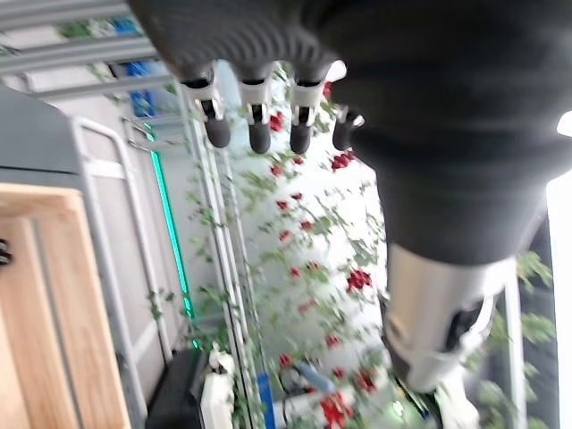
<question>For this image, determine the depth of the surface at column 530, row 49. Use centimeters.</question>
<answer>about 4.2 cm</answer>
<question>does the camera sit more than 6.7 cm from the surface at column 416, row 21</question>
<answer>no</answer>
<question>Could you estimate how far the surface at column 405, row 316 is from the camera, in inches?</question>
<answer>about 3.0 in</answer>
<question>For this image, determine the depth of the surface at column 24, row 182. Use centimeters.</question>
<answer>about 42.3 cm</answer>
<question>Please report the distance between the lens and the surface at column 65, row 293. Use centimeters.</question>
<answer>about 33.9 cm</answer>
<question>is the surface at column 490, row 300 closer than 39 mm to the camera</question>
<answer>no</answer>
